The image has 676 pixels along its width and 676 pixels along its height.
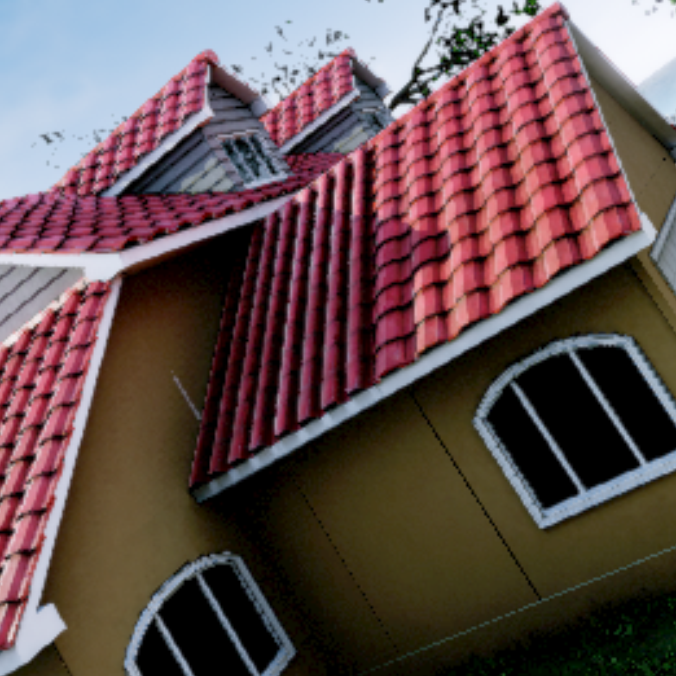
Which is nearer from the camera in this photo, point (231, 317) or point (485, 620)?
point (485, 620)

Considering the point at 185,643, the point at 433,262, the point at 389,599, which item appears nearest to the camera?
the point at 433,262

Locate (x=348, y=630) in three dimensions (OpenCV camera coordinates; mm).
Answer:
(176, 3380, 11024)

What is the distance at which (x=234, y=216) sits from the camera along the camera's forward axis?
12750 mm

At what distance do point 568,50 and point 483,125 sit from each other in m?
1.38

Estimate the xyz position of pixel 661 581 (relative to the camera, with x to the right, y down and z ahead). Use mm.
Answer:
(3333, 2383, 8956)

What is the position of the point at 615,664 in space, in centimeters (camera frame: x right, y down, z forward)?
(265, 297, 849)

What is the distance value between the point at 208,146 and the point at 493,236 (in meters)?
7.13

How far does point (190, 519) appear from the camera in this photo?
10.6 metres

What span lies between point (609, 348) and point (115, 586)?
18.6 ft

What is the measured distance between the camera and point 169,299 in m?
11.9

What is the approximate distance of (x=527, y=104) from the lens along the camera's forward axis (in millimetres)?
9422

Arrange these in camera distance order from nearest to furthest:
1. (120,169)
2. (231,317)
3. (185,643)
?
(185,643) → (231,317) → (120,169)

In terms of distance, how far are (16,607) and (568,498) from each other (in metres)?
5.43

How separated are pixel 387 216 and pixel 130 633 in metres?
5.30

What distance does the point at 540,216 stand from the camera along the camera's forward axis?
27.2 ft

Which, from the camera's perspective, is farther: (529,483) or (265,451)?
(265,451)

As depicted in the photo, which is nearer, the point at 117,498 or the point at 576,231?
the point at 576,231

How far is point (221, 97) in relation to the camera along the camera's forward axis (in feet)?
49.6

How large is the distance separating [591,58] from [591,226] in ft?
14.5

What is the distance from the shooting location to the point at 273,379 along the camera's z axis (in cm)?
1061

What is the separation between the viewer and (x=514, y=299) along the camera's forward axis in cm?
828

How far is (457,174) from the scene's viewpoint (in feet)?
32.1
